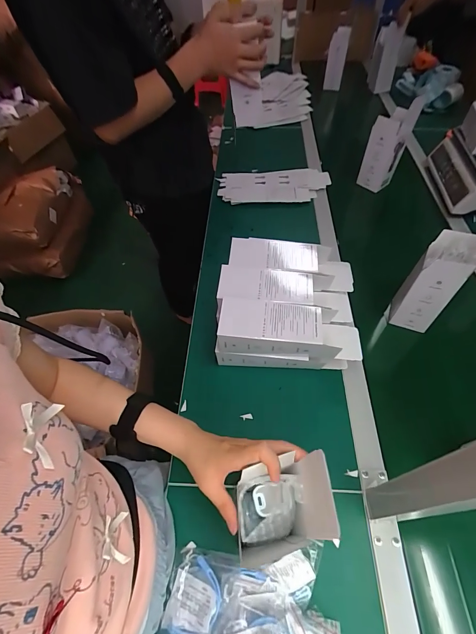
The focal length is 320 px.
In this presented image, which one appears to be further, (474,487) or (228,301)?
(228,301)

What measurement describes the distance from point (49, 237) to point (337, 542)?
1.93 meters

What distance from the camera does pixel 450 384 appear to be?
2.116 ft

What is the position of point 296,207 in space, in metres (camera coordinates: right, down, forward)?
(0.164, -0.308, 0.891)

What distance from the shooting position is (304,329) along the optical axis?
48.7 centimetres

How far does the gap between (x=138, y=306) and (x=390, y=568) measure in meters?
1.71

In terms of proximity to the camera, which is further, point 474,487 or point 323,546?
point 323,546

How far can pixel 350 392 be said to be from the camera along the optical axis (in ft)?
1.93

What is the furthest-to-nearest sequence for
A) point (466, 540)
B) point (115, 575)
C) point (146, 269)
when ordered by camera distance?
1. point (146, 269)
2. point (466, 540)
3. point (115, 575)

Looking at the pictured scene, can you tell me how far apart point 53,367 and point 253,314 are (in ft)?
0.94

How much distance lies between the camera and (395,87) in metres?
1.29

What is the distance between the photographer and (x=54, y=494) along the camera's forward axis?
0.21 metres

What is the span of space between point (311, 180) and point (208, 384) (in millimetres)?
681

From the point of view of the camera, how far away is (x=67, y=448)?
233mm

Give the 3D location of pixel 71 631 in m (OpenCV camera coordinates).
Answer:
(-0.124, 0.234, 0.236)

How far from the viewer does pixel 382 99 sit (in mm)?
1324

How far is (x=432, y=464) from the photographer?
0.31 meters

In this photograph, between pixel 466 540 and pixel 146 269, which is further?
pixel 146 269

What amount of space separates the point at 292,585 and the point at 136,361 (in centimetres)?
75.6

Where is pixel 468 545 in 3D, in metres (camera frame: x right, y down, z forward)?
(0.529, 0.525, 0.727)

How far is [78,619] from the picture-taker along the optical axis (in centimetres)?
24.0

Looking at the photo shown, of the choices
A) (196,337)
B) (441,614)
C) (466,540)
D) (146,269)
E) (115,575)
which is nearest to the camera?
(115,575)

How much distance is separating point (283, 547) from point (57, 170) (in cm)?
205.8
